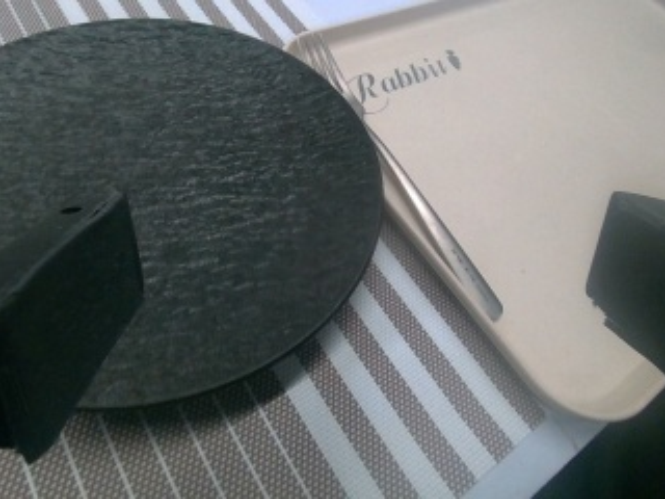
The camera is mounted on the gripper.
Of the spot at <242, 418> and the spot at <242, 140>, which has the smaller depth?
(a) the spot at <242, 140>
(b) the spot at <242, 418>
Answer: (b)
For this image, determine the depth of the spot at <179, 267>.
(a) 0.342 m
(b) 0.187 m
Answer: (b)
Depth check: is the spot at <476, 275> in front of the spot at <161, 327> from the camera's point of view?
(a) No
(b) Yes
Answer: (a)
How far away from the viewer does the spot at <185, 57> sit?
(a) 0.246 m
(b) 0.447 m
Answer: (a)
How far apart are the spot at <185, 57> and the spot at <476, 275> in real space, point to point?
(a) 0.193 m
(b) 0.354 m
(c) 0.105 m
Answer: (a)
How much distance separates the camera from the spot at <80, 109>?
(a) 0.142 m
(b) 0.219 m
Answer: (b)
